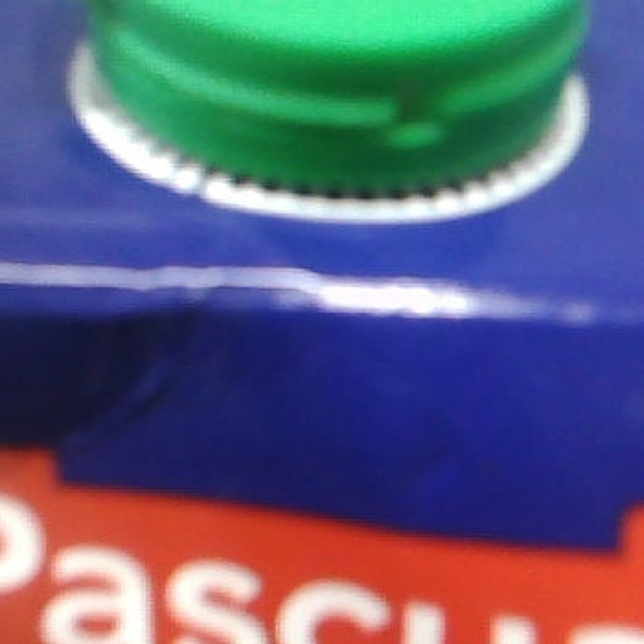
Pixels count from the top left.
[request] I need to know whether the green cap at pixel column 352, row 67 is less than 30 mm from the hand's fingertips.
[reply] no
